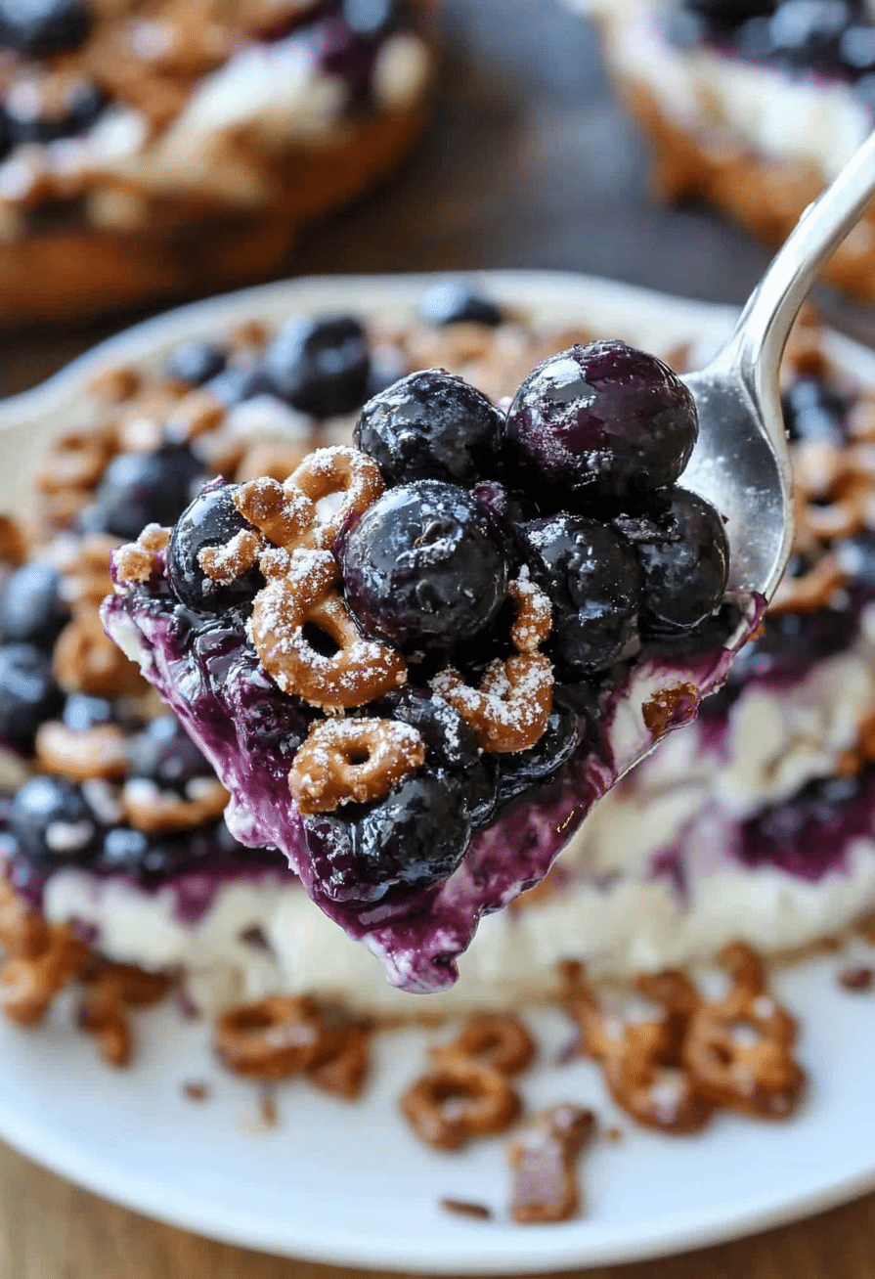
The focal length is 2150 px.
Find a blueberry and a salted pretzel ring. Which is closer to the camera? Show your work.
Blueberry: at (601, 423), depth ≈ 17.8 cm
Salted pretzel ring: at (745, 1043), depth ≈ 23.0 cm
Compare the depths: 17.8 < 23.0
Closer to the camera: blueberry
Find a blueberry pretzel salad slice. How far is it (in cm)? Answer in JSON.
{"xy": [440, 639], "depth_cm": 17.2}
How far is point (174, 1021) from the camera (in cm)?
23.9
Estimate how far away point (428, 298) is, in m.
0.29
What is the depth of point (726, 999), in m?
0.24
